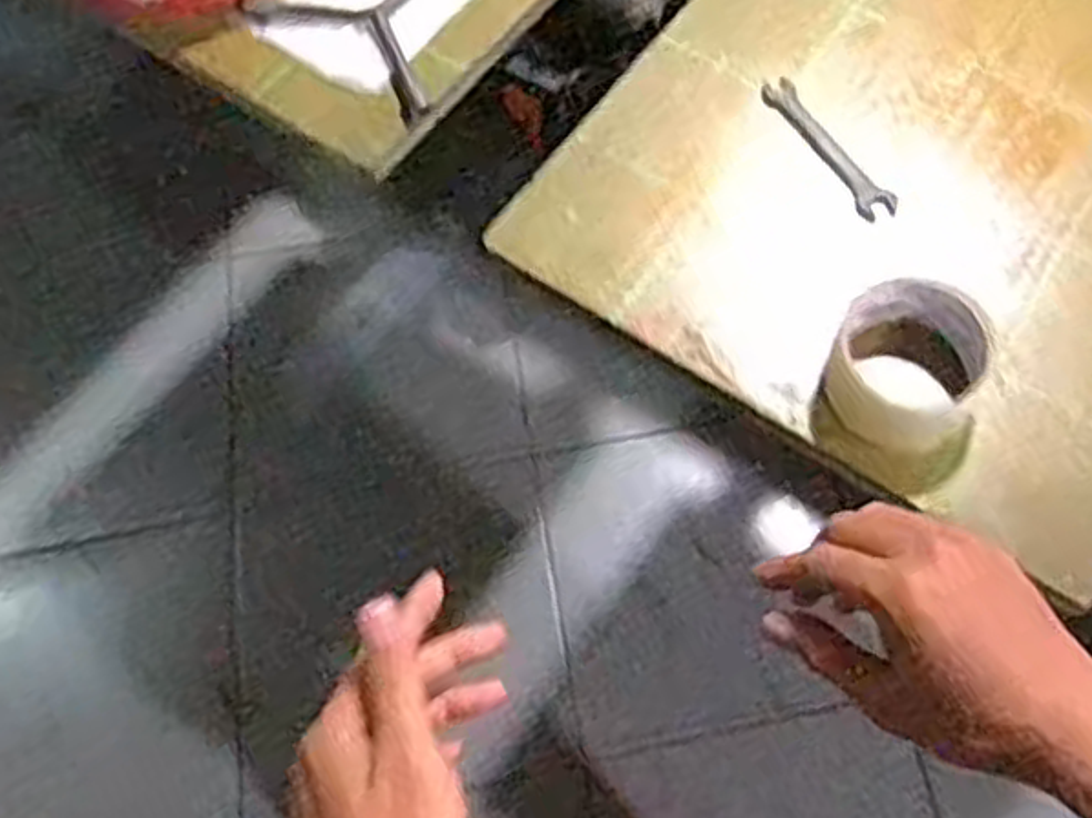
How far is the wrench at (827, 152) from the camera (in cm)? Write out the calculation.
Edges: (765, 81), (891, 218)
Physical size across the view ≈ 12.0 cm
Size in pixels = √((891 − 765)² + (218 − 81)²) = 186 px
Focal length ≈ 1170 px
Depth = focal length × physical size ÷ size in pixels = 1170 × 12.0 ÷ 186 = 75.5 cm
